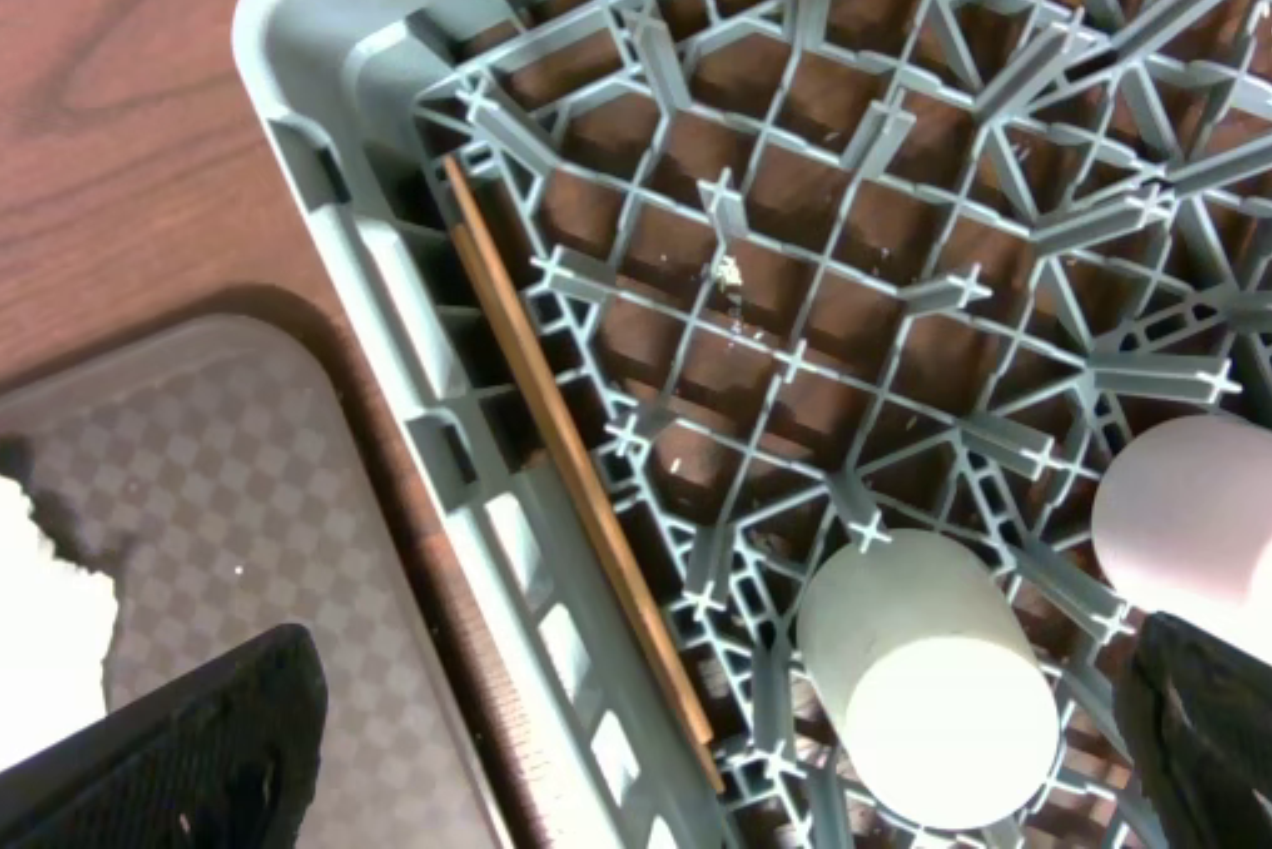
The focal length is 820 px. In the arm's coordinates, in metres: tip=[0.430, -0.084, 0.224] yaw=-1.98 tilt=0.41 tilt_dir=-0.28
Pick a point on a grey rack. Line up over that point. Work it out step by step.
Grey rack: pixel (1258, 301)
Going straight down, the gripper lands at: (743, 473)
Gap right in the image: about 0.182 m
Gap up in the image: about 0.066 m
Image right, in the arm's axes = (cos(yaw), sin(yaw)) = (cos(-1.98), sin(-1.98)) = (-0.398, -0.917)
Image up, in the arm's axes = (-sin(yaw), cos(yaw)) = (0.917, -0.398)
Move = gap right * image right + gap up * image up = 0.182 * (-0.398, -0.917) + 0.066 * (0.917, -0.398) = (-0.012, -0.193) m
Target = tip + move = (0.430, -0.084) + (-0.012, -0.193) = (0.418, -0.277) m
Length of the move = sqrt((-0.012)^2 + (-0.193)^2) = 0.193 m
Lined up already (within 0.02 m)? 0.193 >= 0.02, so no
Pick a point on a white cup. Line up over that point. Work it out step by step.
White cup: pixel (912, 644)
Going straight down, the gripper lands at: (743, 473)
Gap right in the image: about 0.048 m
Gap up in the image: about -0.036 m
Image right, in the arm's axes = (cos(yaw), sin(yaw)) = (cos(-1.98), sin(-1.98)) = (-0.398, -0.917)
Image up, in the arm's axes = (-sin(yaw), cos(yaw)) = (0.917, -0.398)
Move = gap right * image right + gap up * image up = 0.048 * (-0.398, -0.917) + (-0.036) * (0.917, -0.398) = (-0.052, -0.030) m
Target = tip + move = (0.430, -0.084) + (-0.052, -0.030) = (0.378, -0.114) m
Length of the move = sqrt((-0.052)^2 + (-0.030)^2) = 0.060 m
Lined up already (within 0.02 m)? 0.060 >= 0.02, so no
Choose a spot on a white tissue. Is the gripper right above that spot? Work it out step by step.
White tissue: pixel (11, 607)
Going straight down, the gripper lands at: (743, 473)
Gap right in the image: about -0.303 m
Gap up in the image: about -0.061 m
Image right, in the arm's axes = (cos(yaw), sin(yaw)) = (cos(-1.98), sin(-1.98)) = (-0.398, -0.917)
Image up, in the arm's axes = (-sin(yaw), cos(yaw)) = (0.917, -0.398)
Move = gap right * image right + gap up * image up = -0.303 * (-0.398, -0.917) + (-0.061) * (0.917, -0.398) = (0.065, 0.302) m
Target = tip + move = (0.430, -0.084) + (0.065, 0.302) = (0.495, 0.218) m
Length of the move = sqrt(0.065^2 + 0.302^2) = 0.309 m
Lined up (within 0.02 m)? 0.309 >= 0.02, so no
